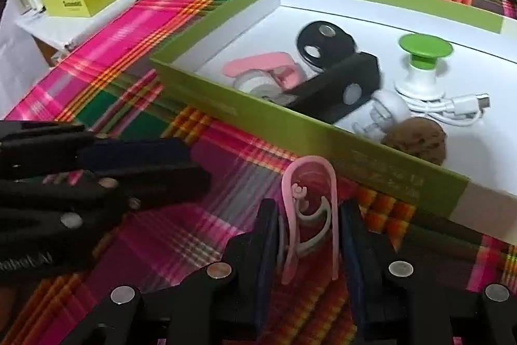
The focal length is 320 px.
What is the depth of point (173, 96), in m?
0.215
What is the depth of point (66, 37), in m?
0.380
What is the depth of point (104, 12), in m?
0.413
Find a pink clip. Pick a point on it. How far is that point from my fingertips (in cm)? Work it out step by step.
Where the fingertips would meet: pixel (307, 216), depth ≈ 12.9 cm
Pink clip: pixel (280, 64), depth ≈ 19.2 cm
Ahead = object depth − fingertip depth = 19.2 − 12.9 = 6.3 cm
Right of the fingertips ≈ -1.6 cm
Down from the fingertips ≈ -7.5 cm
Total distance = √(ahead² + right² + down²) = √(6.3² + (-1.6)² + (-7.5)²) = 9.9 cm
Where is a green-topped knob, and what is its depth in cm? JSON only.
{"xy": [424, 48], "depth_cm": 17.2}
